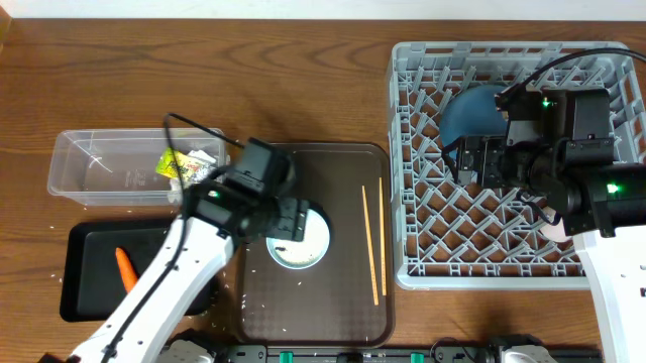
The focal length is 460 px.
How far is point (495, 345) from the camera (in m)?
0.70
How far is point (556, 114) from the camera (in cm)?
48.7
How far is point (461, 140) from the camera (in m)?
0.60
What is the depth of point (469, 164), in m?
0.60
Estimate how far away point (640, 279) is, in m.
0.40
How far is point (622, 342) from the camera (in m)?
0.40
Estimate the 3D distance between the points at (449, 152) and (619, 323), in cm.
31.5
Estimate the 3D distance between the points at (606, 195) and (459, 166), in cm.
20.0
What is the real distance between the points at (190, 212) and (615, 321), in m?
0.43
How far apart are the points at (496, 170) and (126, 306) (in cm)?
45.6
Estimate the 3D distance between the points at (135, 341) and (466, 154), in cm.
43.7
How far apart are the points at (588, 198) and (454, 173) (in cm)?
21.1
